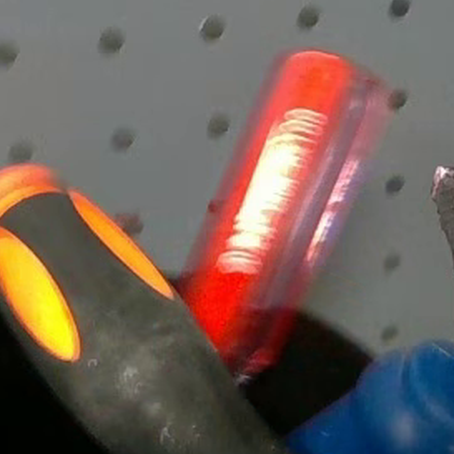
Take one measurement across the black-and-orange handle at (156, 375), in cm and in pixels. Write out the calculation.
Actual size: about 2.4 cm
Opposite edges: (90, 432), (203, 335)
Size in pixels = sqrt((203 - 90)^2 + (432 - 335)^2) = 149 px
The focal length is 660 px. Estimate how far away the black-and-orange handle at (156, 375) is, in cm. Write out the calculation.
Depth = focal length * actual size / size in pixels = 660 * 2.4 / 149 = 10.6 cm
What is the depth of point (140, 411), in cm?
10.1
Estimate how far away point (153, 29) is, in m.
0.17
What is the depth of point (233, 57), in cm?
17.9
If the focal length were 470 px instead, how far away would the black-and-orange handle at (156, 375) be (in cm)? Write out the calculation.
Depth = focal length * actual size / size in pixels = 470 * 2.4 / 149 = 7.6 cm
